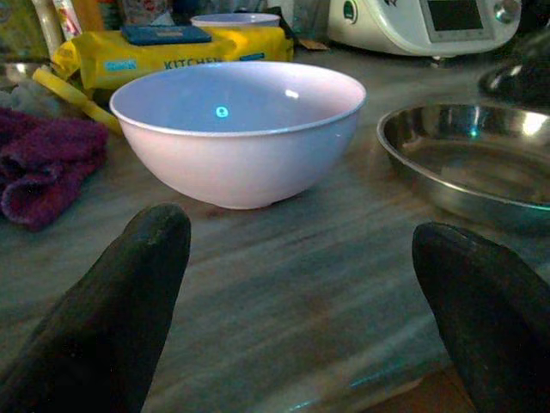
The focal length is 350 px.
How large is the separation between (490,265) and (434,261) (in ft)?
0.061

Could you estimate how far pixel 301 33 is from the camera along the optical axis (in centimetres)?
64.0

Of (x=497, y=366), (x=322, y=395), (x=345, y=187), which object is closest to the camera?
(x=497, y=366)

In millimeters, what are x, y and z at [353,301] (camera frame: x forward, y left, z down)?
(145, -31, 40)

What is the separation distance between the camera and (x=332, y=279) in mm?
155

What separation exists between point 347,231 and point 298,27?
575 millimetres

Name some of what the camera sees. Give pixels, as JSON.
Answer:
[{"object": "lilac bowl", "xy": [236, 129]}]

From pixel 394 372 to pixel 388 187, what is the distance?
121 mm

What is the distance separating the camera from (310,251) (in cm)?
17.0

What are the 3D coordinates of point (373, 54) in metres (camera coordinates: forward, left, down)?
(0.539, -0.144, -0.237)

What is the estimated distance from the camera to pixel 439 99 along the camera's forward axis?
14.25 inches

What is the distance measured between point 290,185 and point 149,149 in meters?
0.065

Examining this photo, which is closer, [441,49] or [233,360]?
[233,360]

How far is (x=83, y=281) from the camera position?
0.212ft

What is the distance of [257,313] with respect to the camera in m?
0.141

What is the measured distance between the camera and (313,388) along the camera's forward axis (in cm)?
11.6

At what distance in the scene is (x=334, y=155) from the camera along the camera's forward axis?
171mm

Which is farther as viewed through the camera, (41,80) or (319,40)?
(319,40)
